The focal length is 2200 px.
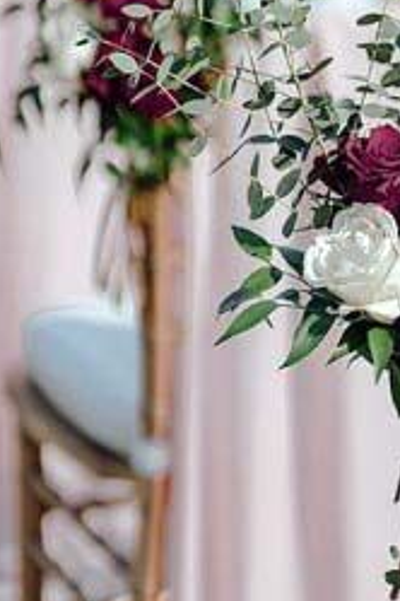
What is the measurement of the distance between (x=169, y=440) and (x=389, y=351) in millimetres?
1082

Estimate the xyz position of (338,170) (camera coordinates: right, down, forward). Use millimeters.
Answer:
(109, -102, 1729)

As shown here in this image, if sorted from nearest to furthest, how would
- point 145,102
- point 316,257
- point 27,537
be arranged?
1. point 316,257
2. point 145,102
3. point 27,537

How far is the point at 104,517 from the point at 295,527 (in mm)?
931

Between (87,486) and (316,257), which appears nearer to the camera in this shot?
(316,257)

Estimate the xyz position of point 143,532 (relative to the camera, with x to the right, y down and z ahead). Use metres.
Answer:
(-0.07, 0.29, 2.74)

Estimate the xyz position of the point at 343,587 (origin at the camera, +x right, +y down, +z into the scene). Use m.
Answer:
(0.17, 0.34, 2.63)

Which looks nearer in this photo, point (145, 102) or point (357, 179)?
point (357, 179)

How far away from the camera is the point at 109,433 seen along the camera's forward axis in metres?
2.79

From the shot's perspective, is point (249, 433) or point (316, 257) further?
point (249, 433)

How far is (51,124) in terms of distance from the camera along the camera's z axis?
3.35 m

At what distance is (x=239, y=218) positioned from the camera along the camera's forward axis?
2446 mm

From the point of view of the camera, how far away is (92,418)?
283cm

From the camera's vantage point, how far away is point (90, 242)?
11.2 ft

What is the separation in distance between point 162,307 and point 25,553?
579 mm

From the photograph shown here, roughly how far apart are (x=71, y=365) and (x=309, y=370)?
478 mm

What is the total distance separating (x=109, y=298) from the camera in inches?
130

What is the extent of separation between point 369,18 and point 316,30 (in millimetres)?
885

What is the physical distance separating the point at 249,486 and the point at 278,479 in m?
0.04

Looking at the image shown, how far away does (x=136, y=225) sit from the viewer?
261 centimetres

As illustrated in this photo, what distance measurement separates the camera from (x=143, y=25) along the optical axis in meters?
2.47

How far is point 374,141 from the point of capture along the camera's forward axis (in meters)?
1.71

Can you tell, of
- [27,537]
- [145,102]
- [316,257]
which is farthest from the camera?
[27,537]
